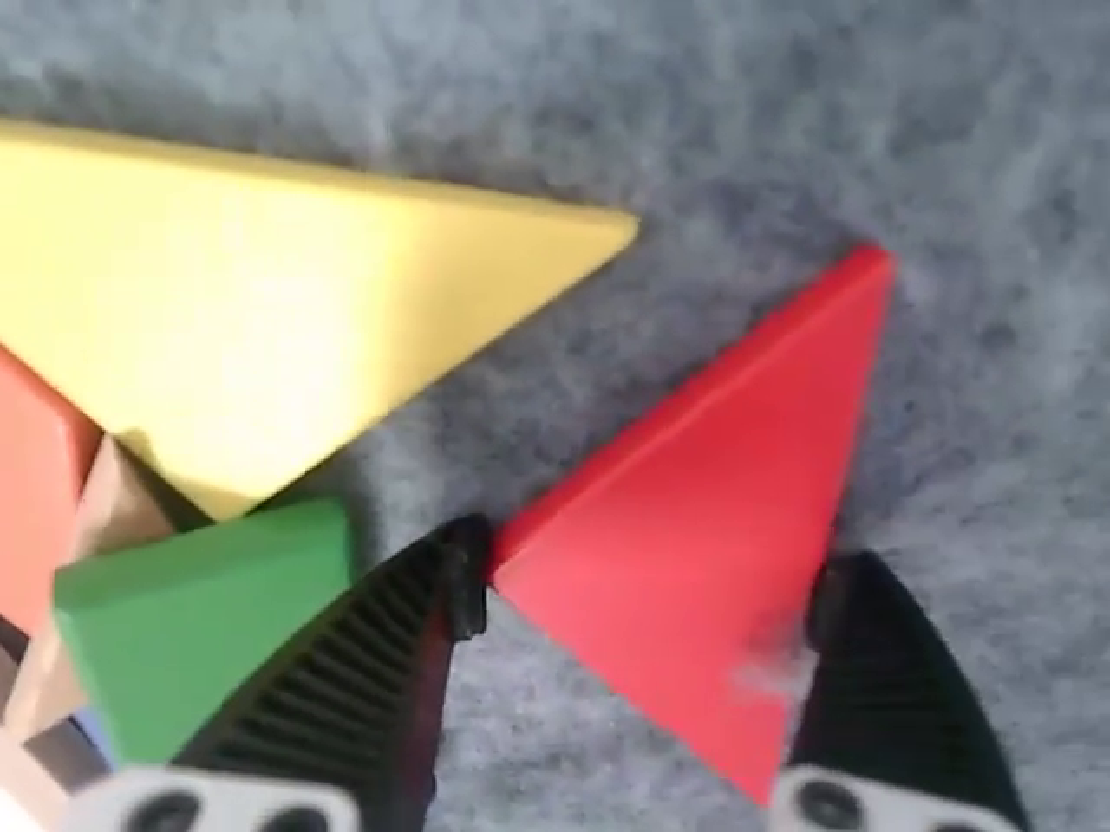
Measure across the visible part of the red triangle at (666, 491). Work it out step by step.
Physical size ≈ 3.6 cm
Edges: (575, 470), (833, 530)
Apparent size = √((833 − 575)² + (530 − 470)²) = 265 px
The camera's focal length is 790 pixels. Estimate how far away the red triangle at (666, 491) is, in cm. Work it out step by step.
Distance from the camera = focal length × physical size / apparent size = 790 × 3.6 / 265 = 10.7 cm
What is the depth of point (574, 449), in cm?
11.0
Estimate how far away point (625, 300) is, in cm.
9.9
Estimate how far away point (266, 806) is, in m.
0.072
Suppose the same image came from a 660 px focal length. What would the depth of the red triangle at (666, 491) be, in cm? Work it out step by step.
Distance from the camera = focal length × physical size / apparent size = 660 × 3.6 / 265 = 9.0 cm
